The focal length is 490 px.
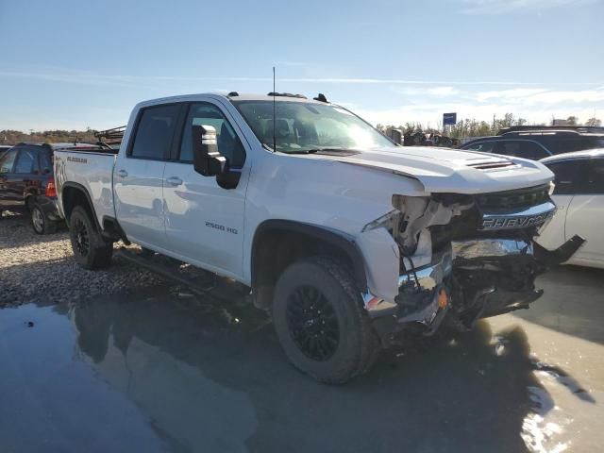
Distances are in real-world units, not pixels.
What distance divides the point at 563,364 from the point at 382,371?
1409 millimetres

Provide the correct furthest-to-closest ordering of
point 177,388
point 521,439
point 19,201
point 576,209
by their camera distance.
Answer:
point 19,201 → point 576,209 → point 177,388 → point 521,439

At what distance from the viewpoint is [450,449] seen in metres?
2.80

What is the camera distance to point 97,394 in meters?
3.49

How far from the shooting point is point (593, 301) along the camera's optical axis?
199 inches

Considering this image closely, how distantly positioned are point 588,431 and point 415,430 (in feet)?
3.35

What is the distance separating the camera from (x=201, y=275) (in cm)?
499

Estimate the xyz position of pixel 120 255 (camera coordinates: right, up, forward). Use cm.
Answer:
(-217, -34, 586)

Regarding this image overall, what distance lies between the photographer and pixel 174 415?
320 cm

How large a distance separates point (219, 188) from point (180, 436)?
1.87m

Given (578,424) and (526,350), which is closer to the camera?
(578,424)

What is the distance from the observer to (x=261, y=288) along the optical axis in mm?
3832

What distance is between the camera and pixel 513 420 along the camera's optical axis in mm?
3068

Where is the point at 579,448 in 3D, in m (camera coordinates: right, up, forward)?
(1.58, -1.26, 2.79)

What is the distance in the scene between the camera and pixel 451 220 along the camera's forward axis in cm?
335

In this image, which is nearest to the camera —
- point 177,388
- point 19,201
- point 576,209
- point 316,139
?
point 177,388

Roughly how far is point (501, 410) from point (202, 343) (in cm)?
246

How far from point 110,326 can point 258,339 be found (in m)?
1.53

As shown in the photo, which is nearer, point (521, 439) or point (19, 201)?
point (521, 439)

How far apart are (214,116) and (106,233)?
255 centimetres

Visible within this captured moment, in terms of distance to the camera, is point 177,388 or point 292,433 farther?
point 177,388

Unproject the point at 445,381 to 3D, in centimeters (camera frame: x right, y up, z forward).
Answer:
(104, -113, 357)

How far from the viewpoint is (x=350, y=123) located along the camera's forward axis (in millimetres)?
4797
